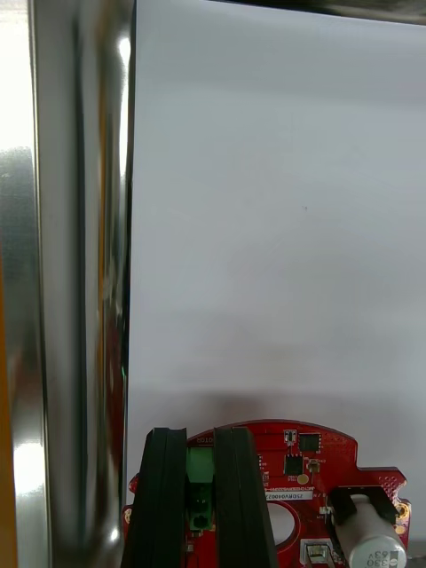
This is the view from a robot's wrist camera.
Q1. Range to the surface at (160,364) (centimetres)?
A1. 12.9 cm from the camera.

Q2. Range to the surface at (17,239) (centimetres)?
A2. 8.9 cm from the camera.

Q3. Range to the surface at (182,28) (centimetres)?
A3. 10.6 cm from the camera.

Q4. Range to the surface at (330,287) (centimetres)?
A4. 12.7 cm from the camera.

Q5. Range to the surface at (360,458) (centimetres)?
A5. 14.3 cm from the camera.

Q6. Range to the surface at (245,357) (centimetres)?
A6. 13.0 cm from the camera.

